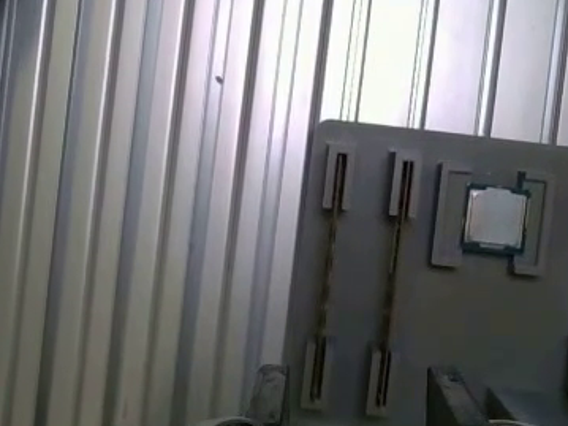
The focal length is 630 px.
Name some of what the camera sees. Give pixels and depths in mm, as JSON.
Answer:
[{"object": "grey holder tray", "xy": [488, 328], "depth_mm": 357}, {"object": "small square silver CPU", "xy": [497, 219], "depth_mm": 341}, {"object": "ram", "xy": [388, 279], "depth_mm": 356}]

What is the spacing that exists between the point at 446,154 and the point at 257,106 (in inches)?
4.41

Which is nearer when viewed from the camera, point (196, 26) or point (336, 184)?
point (336, 184)

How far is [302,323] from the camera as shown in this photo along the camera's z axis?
0.362 metres

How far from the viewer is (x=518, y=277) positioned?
0.354 meters

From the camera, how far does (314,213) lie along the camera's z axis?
14.04 inches

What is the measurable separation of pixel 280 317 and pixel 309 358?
29 millimetres

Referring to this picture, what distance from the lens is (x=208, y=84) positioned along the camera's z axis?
0.362 m

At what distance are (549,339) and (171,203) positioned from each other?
0.232 metres

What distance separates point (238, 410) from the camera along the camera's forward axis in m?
0.367

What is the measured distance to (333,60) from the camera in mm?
357

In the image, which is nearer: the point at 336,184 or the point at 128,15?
the point at 336,184

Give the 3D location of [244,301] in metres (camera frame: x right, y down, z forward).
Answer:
(-0.023, 0.051, 0.366)

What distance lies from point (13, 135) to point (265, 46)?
15.3 cm

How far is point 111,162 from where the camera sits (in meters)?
0.364

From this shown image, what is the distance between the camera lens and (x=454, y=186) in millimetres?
346

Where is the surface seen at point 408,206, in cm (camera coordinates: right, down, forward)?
(7.0, -0.4, 34.5)
